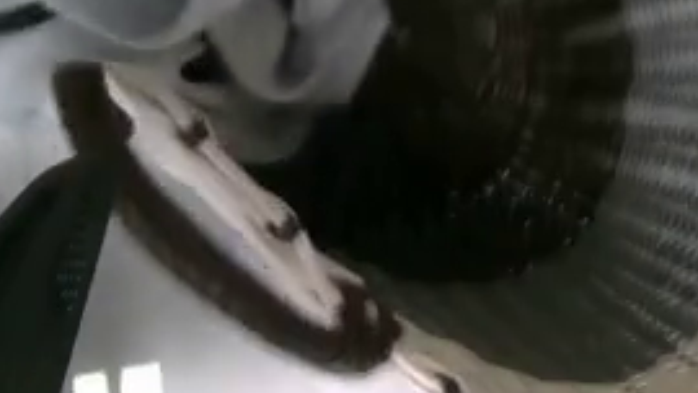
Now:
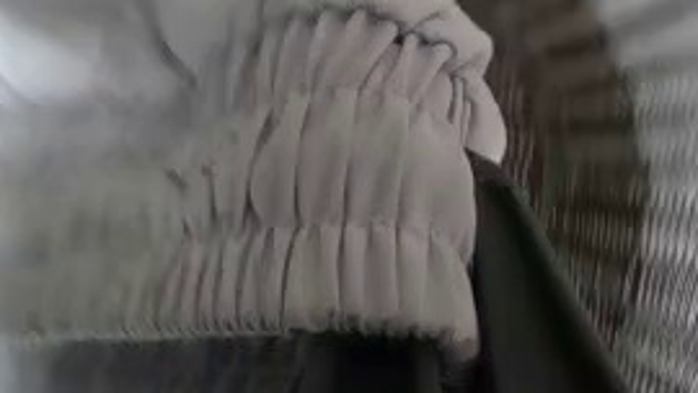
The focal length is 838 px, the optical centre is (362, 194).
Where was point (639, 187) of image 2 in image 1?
[623, 62]
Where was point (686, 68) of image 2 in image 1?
out of view
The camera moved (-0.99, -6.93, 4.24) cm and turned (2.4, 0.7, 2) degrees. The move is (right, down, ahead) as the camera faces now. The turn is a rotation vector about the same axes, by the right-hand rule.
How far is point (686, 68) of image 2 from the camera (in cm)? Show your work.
Same point in image 1: out of view, so can't triangulate
Depth by eye ≈ 48.5 cm
